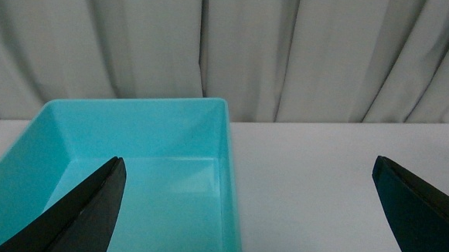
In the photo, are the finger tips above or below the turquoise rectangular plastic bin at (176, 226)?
Above.
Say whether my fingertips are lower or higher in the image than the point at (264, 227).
Higher.
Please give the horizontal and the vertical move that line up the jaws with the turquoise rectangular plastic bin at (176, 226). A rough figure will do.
Left: 56 mm, then down: 245 mm.
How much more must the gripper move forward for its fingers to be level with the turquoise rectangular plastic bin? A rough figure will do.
157 mm.
